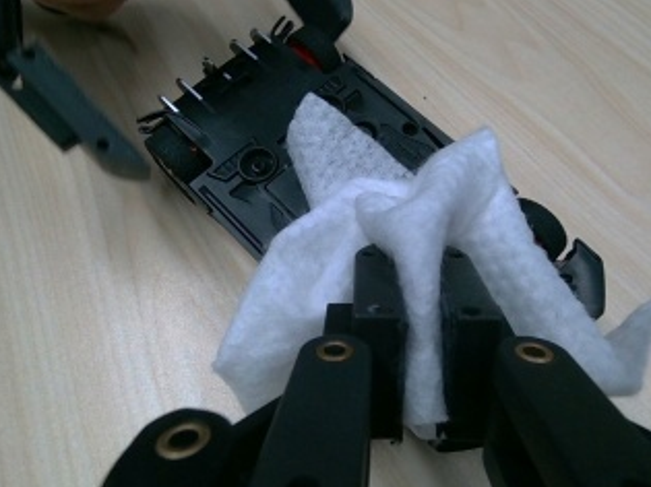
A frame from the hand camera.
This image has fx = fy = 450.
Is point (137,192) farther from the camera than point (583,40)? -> No.
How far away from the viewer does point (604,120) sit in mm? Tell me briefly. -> Estimated at 176 mm.
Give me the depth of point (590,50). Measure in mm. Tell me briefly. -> Estimated at 198 mm.
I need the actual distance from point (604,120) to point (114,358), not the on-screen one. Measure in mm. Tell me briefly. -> Just about 202 mm.
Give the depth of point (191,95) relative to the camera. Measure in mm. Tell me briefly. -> Around 152 mm.
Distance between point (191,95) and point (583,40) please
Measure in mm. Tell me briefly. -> I'd say 180 mm.
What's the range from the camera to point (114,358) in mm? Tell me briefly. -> That's 143 mm.
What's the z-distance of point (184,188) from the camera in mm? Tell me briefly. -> Roughly 153 mm.
